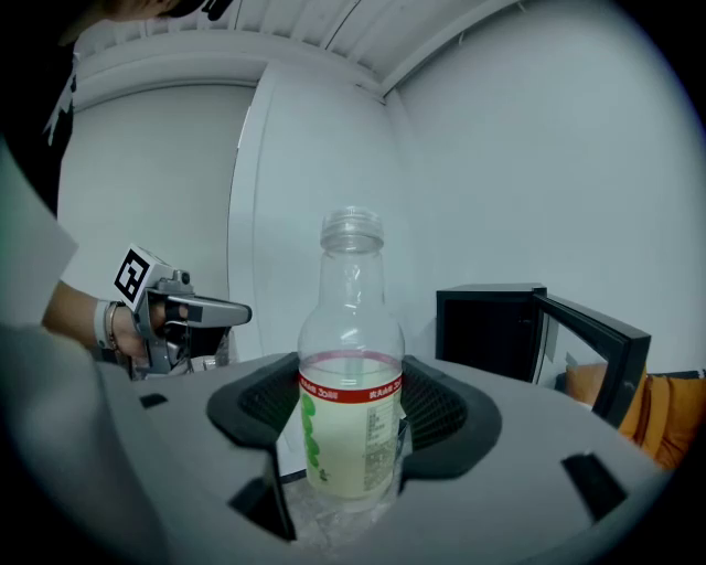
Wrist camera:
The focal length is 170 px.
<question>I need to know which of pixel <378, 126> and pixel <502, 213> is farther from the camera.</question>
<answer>pixel <378, 126></answer>
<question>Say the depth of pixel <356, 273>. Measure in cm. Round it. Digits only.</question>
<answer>9</answer>
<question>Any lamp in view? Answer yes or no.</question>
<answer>No</answer>
